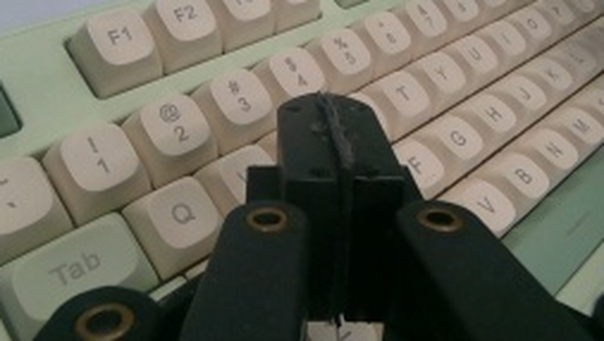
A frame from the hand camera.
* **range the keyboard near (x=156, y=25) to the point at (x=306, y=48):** 4.2 centimeters.
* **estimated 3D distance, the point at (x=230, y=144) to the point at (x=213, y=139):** 0.5 centimeters.
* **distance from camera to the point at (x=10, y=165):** 9.9 centimeters.
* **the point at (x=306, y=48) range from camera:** 14.6 centimeters.
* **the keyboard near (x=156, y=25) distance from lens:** 12.8 centimeters.
